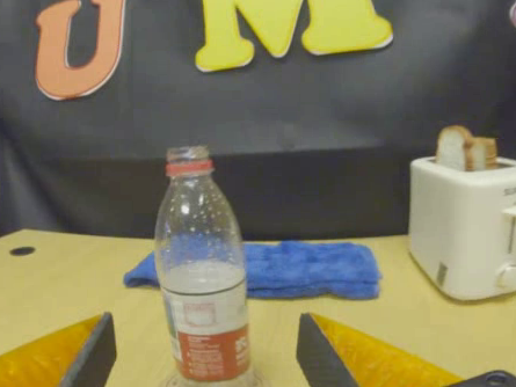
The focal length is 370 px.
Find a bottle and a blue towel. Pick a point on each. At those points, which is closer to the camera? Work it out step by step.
Bottle: pixel (200, 242), depth ≈ 22.7 cm
Blue towel: pixel (297, 268), depth ≈ 48.7 cm
Comparison: 22.7 < 48.7
Closer to the camera: bottle
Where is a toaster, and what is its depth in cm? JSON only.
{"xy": [478, 210], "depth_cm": 31.3}
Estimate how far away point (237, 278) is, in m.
0.23
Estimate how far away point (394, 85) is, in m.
0.53
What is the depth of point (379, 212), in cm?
58.9
